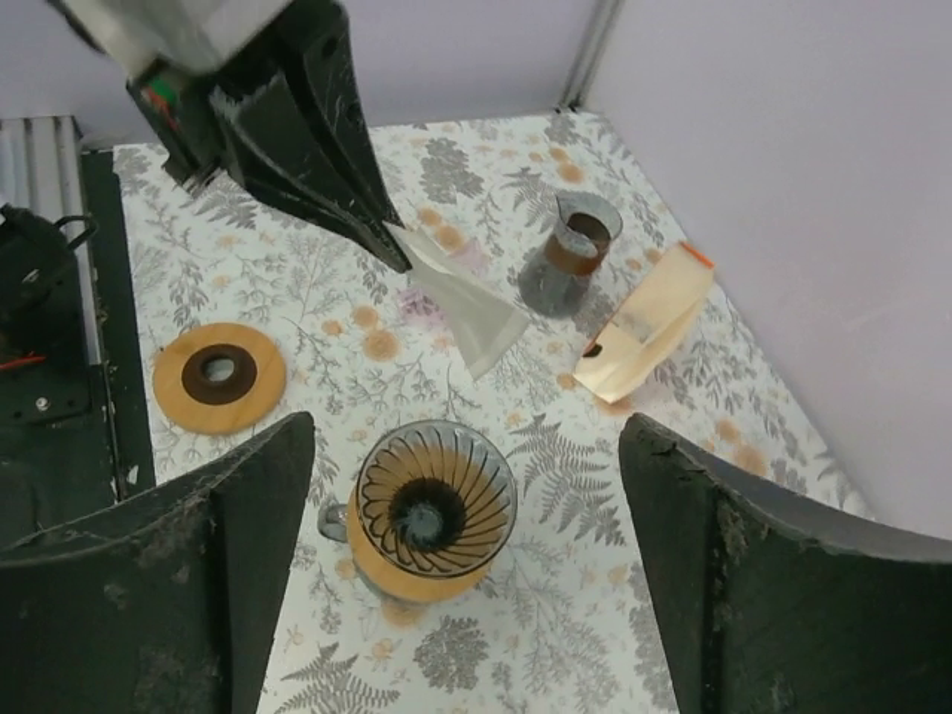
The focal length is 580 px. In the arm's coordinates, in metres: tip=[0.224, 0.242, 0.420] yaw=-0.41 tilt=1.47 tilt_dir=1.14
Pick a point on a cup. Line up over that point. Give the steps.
Cup: pixel (424, 521)
Spot straight below the gripper: (362, 643)
Error right in the image ≈ 0.035 m
Error up in the image ≈ 0.076 m
Image right, in the arm's axes = (cos(yaw), sin(yaw)) = (cos(-0.41), sin(-0.41)) = (0.917, -0.399)
Image up, in the arm's axes = (-sin(yaw), cos(yaw)) = (0.399, 0.917)
Move = error right · image right + error up · image up = 0.035 · (0.917, -0.399) + 0.076 · (0.399, 0.917) = (0.062, 0.056) m
New position = tip + move = (0.224, 0.242) + (0.062, 0.056) = (0.286, 0.298) m
Length of the move = √(0.062² + 0.056²) = 0.084 m
Already lined up (within 0.02 m)? 0.084 ≥ 0.02, so no
